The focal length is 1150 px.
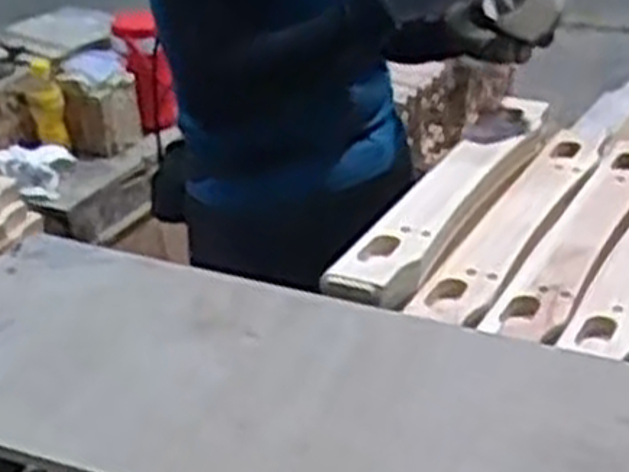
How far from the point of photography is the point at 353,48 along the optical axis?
126.7cm

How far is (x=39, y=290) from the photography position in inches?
39.84

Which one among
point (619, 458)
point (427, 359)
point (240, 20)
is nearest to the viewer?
point (619, 458)

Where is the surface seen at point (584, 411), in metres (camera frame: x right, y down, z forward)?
(0.203, 0.131, 0.841)

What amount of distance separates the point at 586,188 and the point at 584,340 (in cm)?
30.8

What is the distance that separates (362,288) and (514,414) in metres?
0.24

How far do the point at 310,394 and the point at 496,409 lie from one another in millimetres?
141

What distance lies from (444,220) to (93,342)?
416 mm

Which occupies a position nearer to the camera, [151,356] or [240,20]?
[151,356]

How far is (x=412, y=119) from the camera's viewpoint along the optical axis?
2622 mm

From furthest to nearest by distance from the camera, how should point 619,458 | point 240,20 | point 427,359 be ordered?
point 240,20 > point 427,359 > point 619,458

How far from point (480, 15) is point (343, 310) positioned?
475 millimetres

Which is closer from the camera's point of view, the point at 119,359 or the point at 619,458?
the point at 619,458

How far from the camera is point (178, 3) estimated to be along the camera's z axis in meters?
1.25

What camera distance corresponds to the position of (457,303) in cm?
106.6

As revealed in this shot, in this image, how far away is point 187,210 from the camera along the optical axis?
4.834 ft

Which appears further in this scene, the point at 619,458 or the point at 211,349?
the point at 211,349

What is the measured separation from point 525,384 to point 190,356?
0.863ft

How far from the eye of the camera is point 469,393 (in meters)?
0.85

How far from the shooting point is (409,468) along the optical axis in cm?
78.7

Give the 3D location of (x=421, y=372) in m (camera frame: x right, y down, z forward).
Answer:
(0.082, 0.105, 0.875)

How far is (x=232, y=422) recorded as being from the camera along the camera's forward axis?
32.95 inches

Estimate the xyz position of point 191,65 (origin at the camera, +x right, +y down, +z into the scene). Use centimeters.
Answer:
(-13.2, -18.3, 129.3)
